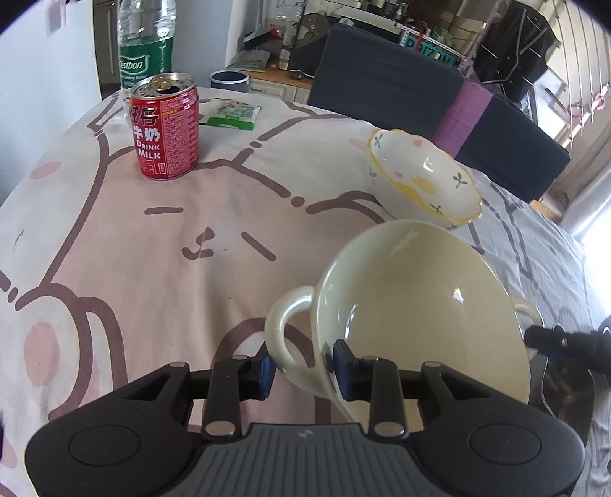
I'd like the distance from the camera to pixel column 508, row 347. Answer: 168 millimetres.
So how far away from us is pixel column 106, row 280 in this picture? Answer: 183 millimetres.
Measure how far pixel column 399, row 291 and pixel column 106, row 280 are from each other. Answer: 221 millimetres.
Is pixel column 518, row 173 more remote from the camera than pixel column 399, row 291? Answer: Yes.
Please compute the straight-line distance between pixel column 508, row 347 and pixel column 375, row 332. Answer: 106 millimetres.
